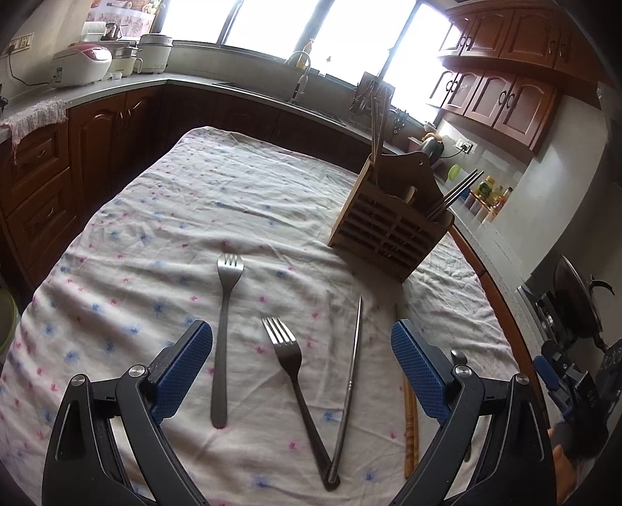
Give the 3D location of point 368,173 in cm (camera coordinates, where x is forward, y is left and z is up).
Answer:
(28.6, -8.9, 10.5)

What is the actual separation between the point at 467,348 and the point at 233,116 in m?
1.37

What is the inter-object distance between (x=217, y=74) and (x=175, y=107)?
634mm

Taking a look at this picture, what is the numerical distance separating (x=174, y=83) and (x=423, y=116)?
6.373 feet

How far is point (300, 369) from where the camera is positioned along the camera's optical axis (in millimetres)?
202

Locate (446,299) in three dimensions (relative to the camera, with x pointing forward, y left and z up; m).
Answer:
(0.387, -0.279, -0.083)

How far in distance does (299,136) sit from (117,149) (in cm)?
96.3

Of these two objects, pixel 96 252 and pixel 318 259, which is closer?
pixel 96 252

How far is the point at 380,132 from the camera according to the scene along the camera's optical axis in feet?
0.83

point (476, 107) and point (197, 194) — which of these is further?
point (476, 107)

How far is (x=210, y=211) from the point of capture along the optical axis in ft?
1.03

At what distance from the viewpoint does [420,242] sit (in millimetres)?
321

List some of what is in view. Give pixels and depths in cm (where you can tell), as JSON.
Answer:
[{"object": "stove", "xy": [572, 308]}, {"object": "white floral cloth", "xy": [175, 218], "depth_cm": 27.8}, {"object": "wooden utensil holder", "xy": [391, 230], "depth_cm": 32.2}, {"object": "sink", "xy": [299, 78], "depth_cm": 140.6}, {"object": "metal chopstick", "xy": [349, 385], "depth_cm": 20.3}]

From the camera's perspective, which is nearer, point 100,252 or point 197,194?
point 100,252

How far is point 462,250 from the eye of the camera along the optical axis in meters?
0.68

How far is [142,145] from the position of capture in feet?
3.42

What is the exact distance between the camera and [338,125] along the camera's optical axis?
115.2 cm

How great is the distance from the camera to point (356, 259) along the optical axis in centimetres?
35.8
